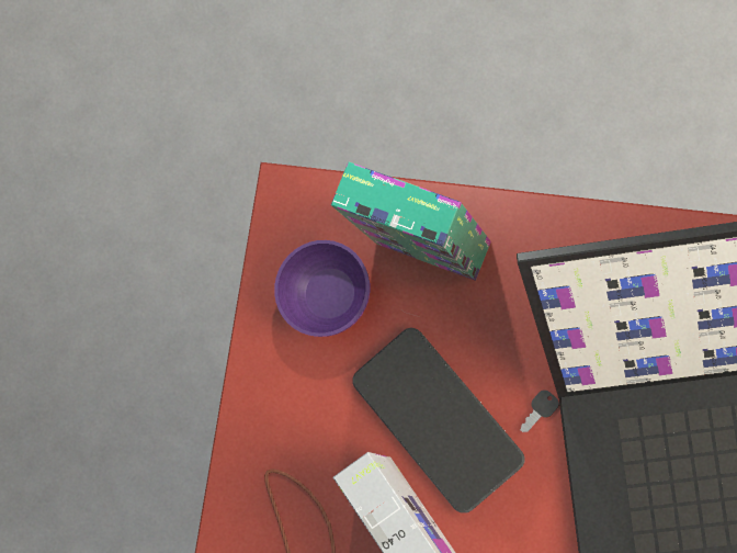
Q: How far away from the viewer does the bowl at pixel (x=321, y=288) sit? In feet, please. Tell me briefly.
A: Approximately 4.5ft.
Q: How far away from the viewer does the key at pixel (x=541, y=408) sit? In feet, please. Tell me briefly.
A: Approximately 4.3ft.
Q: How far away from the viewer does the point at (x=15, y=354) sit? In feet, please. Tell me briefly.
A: Approximately 7.6ft.
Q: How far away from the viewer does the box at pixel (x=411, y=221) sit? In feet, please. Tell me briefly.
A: Approximately 3.9ft.
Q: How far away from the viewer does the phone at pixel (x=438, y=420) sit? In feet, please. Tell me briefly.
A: Approximately 4.4ft.
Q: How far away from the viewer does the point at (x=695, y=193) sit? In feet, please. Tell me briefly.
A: Approximately 7.1ft.
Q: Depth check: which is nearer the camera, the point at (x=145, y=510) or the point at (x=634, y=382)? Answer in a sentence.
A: The nearer one is the point at (x=634, y=382).
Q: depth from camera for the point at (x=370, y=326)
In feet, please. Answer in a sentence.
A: The point at (x=370, y=326) sits about 4.5ft away.
